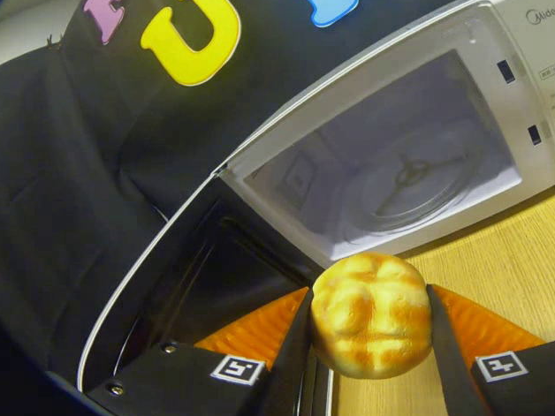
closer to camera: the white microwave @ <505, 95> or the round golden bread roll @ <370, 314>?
The round golden bread roll
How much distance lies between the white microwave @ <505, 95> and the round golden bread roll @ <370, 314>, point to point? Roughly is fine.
0.20 m
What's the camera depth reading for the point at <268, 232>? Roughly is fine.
0.32 m
